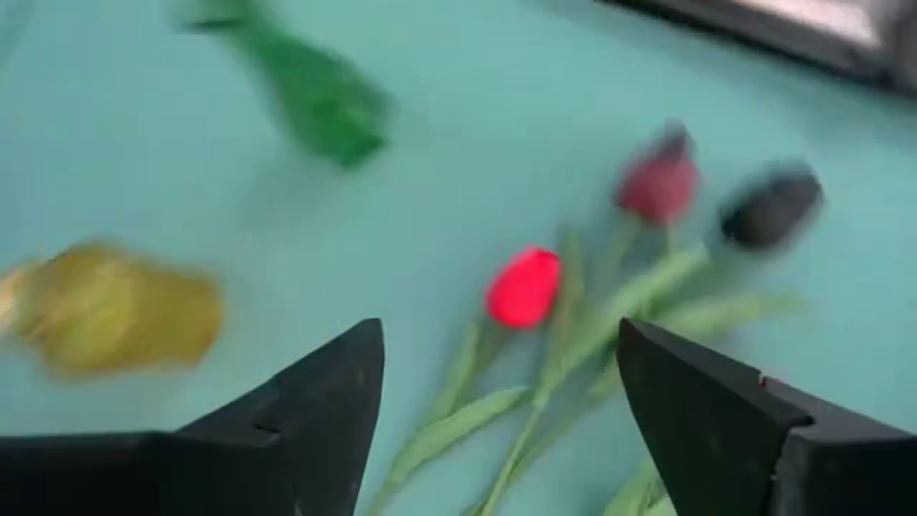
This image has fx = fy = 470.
Working left-to-right across the frame, which of the yellow vase and the leaf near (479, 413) gets handled last, the leaf or the yellow vase?
(a) the leaf
(b) the yellow vase
(a)
Measuring in pixels up from the bottom edge of the photo, is the leaf at a lesser height than the yellow vase?
(a) yes
(b) no
(a)
To move the view from the yellow vase over to the leaf, should the camera pan left or right?
(a) left
(b) right
(b)
